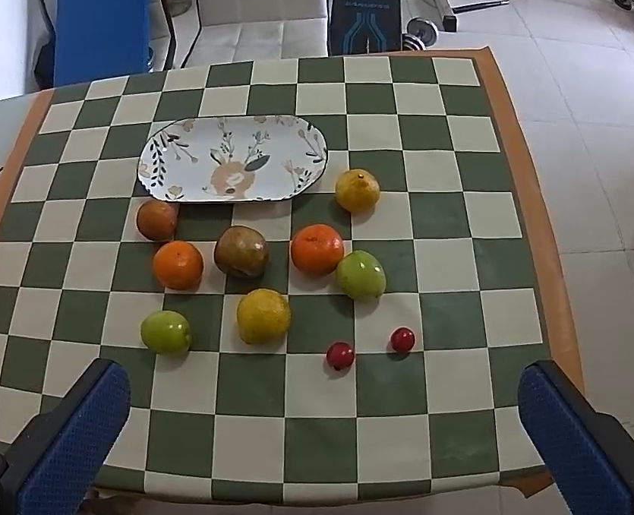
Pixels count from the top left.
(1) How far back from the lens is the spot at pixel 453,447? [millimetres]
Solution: 476 millimetres
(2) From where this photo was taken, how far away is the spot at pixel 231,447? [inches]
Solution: 19.2 inches
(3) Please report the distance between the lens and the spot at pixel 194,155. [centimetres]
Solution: 66.8 centimetres
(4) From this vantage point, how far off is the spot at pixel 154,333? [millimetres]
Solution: 512 millimetres
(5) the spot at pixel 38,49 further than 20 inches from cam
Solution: Yes
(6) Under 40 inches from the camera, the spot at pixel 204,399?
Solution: Yes
